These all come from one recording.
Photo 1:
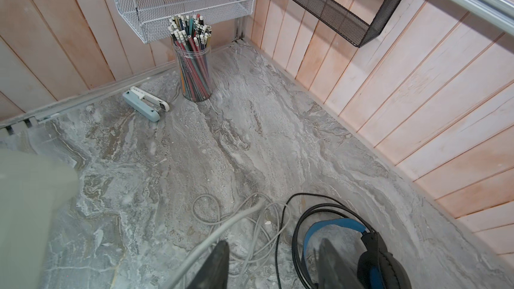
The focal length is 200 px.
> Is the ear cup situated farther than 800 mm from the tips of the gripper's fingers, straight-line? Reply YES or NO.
NO
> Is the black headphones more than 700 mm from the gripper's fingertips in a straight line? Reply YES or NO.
NO
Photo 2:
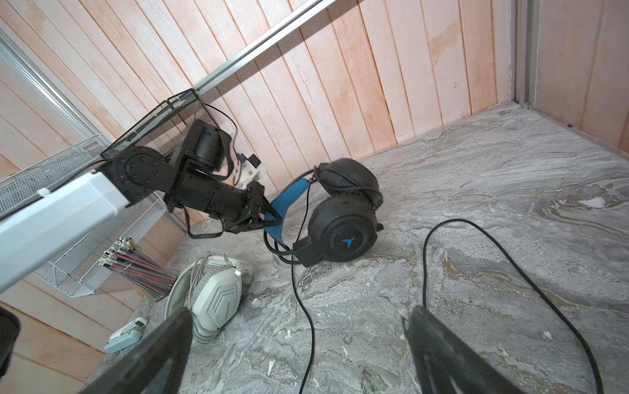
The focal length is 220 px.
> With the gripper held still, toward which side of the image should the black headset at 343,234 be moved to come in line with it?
left
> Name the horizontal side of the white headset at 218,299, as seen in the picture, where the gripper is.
right
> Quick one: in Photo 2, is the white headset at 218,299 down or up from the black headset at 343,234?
down
